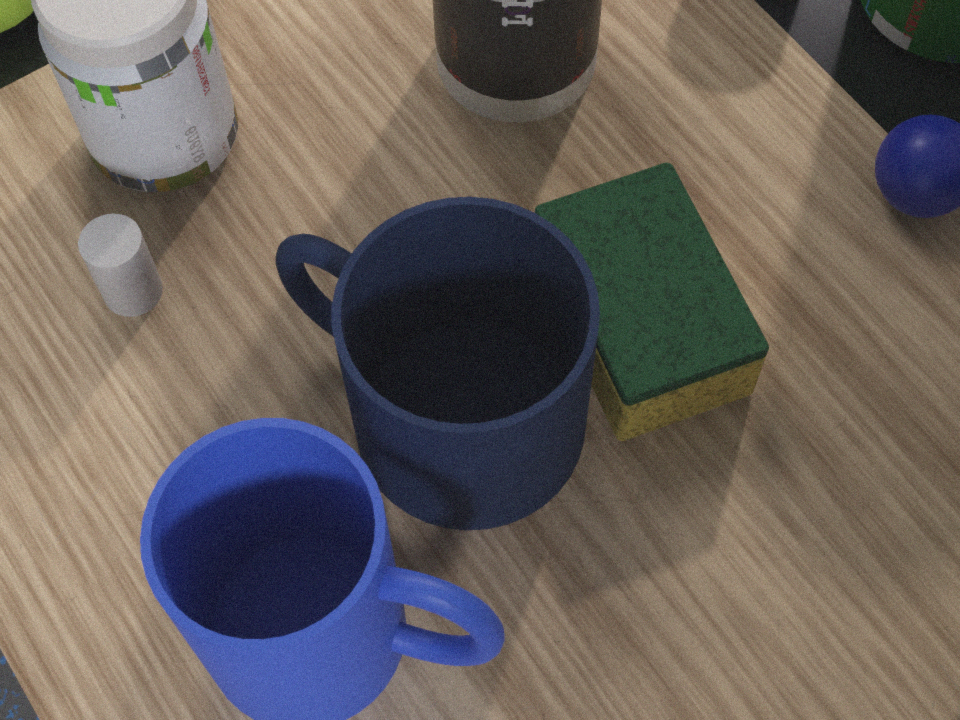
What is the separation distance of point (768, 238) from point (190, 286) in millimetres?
229

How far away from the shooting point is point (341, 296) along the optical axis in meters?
0.465

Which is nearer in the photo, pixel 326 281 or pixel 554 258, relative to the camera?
pixel 554 258

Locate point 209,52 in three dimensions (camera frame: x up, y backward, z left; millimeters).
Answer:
(115, -540, 101)

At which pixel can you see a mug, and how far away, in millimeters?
[459, 354], 548 millimeters

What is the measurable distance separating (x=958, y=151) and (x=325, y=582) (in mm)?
285

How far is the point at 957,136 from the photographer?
0.548m

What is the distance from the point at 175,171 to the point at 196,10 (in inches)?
2.73

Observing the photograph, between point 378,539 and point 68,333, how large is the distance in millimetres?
205

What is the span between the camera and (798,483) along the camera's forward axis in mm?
528

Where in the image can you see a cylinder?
(120,264)

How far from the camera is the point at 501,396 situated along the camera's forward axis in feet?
1.773

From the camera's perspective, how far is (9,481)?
532mm

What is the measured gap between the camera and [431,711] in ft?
1.615

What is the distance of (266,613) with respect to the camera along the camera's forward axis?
1.654 feet

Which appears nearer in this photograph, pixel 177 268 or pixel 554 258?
pixel 554 258

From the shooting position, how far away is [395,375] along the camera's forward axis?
0.545 meters

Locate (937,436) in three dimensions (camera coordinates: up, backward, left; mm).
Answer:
(-28, -535, -169)

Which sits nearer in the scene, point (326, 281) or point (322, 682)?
point (322, 682)
